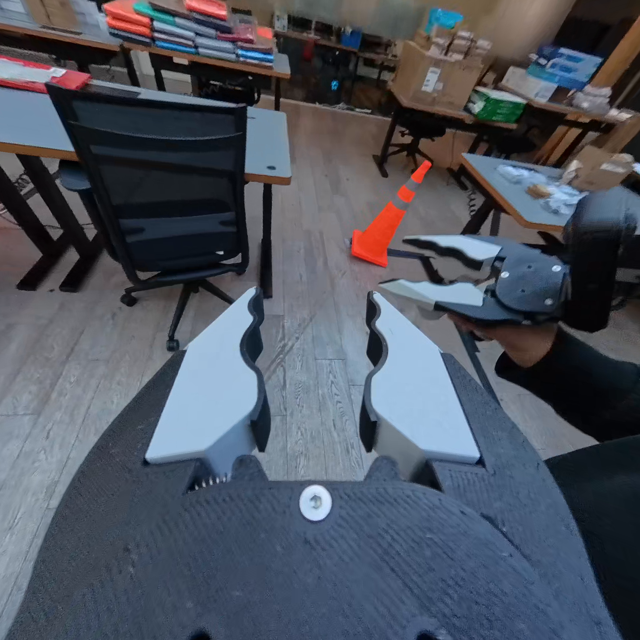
Input: Find which of point 67,9 and point 516,316 lies farther from the camera.
Output: Point 67,9.
Input: Point 142,163 vs point 36,356: is the first one nearer the camera? Answer yes or no.
Output: Yes.
Input: Compare the depth of point 237,46 and point 276,398. Which is farther?
Output: Point 237,46.
Input: What's the distance between point 36,356 and point 276,398?
Output: About 1.10m.
Input: distance camera point 311,146
Output: About 3.27m.
Input: Measure the straight-line distance from point 311,146 to point 142,163.
Output: About 3.03m.
